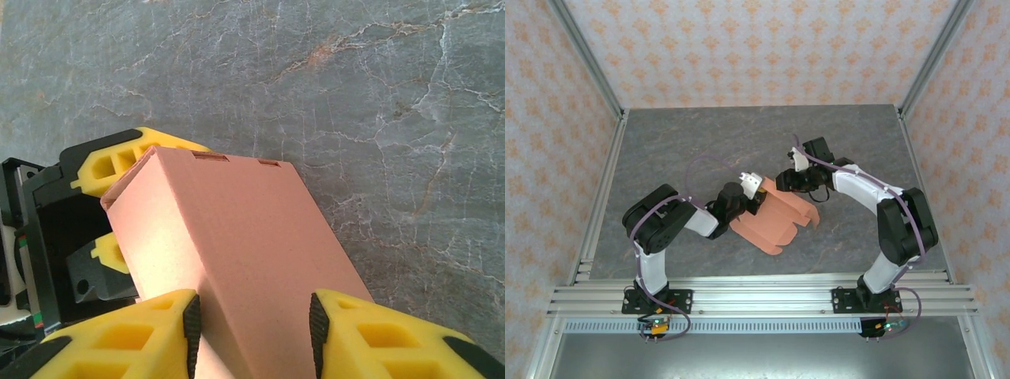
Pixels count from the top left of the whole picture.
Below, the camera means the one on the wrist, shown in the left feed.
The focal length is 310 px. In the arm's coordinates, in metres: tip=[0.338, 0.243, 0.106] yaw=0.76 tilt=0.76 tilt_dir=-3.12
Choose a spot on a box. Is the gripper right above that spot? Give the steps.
Box: at (230, 237)
Going straight down, the gripper lands at: (273, 295)
Error right in the image ≈ -0.015 m
Error up in the image ≈ 0.017 m
Image right, in the arm's axes = (cos(yaw), sin(yaw)) = (cos(0.76), sin(0.76)) = (0.725, 0.689)
Image up, in the arm's axes = (-sin(yaw), cos(yaw)) = (-0.689, 0.725)
Move = error right * image right + error up * image up = -0.015 * (0.725, 0.689) + 0.017 * (-0.689, 0.725) = (-0.023, 0.002) m
Target = tip + move = (0.338, 0.243) + (-0.023, 0.002) = (0.315, 0.245) m
Length of the move = sqrt((-0.023)^2 + 0.002^2) = 0.023 m
Lined up (within 0.02 m)? 0.023 >= 0.02, so no
